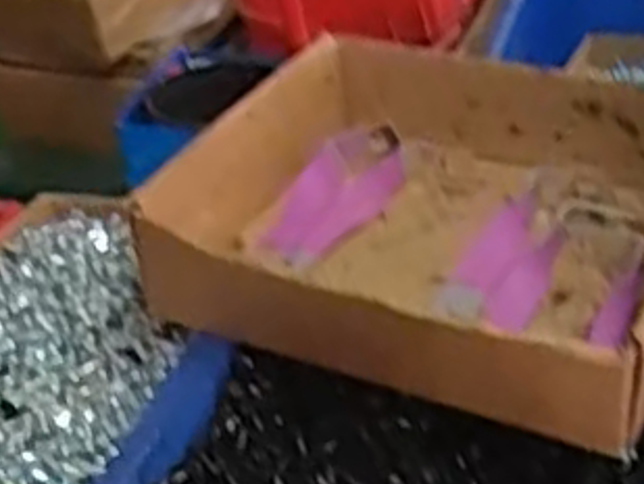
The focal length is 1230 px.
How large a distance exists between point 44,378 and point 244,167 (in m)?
0.129

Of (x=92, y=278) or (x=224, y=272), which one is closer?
(x=224, y=272)

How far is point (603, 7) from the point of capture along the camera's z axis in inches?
31.92

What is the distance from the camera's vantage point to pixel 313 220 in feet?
1.836

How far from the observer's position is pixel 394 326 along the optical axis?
1.467 feet

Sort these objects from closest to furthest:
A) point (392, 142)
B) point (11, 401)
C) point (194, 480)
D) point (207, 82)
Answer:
point (194, 480) < point (11, 401) < point (392, 142) < point (207, 82)

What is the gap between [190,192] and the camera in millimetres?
532

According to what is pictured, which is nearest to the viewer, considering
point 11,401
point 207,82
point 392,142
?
point 11,401

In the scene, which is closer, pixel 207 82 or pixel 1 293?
pixel 1 293

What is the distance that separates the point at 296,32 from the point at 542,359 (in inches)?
9.89

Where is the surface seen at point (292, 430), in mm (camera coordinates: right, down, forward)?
(-12, 77, 499)

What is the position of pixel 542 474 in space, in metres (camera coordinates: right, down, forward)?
(0.087, 0.091, 0.478)

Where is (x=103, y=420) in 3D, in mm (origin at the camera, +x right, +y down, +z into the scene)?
(-91, 74, 510)

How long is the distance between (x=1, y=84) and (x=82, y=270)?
0.267 metres

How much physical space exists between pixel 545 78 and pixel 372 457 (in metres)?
0.195

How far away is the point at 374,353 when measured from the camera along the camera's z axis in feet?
1.534

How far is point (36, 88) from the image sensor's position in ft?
2.689

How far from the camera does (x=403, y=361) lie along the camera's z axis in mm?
462

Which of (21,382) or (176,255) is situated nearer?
(176,255)

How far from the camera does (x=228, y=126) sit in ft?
1.793

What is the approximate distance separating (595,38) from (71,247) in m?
0.380

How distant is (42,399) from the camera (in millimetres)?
532

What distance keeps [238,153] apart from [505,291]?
135 mm
